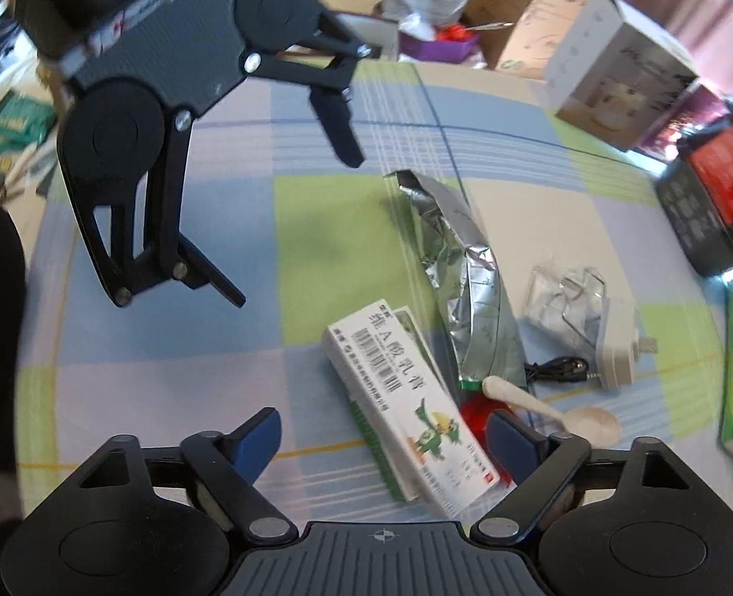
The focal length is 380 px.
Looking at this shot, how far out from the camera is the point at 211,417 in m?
0.21

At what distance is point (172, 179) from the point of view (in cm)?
13.1

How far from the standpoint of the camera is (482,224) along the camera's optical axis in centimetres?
32.5

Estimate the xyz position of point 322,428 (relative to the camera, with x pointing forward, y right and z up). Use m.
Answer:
(0.226, -0.027, -0.078)

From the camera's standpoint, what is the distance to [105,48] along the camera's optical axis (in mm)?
91

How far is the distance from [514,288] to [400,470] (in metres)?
0.18

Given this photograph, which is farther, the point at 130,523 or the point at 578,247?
the point at 578,247

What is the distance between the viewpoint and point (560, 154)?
0.41 meters

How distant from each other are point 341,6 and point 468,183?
1.12m

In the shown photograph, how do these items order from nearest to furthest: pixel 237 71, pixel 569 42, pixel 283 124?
pixel 237 71 < pixel 283 124 < pixel 569 42

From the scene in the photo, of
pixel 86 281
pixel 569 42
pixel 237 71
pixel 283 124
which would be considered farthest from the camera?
pixel 569 42

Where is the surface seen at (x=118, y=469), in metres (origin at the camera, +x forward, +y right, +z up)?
(0.070, -0.057, -0.038)

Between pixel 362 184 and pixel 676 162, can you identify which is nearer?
pixel 362 184

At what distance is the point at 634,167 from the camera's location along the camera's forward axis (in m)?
0.45

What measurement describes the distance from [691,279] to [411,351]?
443 mm

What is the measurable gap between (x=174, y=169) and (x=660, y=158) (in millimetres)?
657

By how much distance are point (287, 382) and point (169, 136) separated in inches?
6.25

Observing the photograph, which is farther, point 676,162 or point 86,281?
point 676,162

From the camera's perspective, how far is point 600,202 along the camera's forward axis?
0.39 m

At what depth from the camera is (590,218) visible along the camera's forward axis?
36.8 centimetres

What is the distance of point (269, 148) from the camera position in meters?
0.31

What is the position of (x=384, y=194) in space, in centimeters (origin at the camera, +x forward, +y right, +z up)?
(31.6, 1.4, 8.5)

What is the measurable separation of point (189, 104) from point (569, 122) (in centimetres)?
49.3
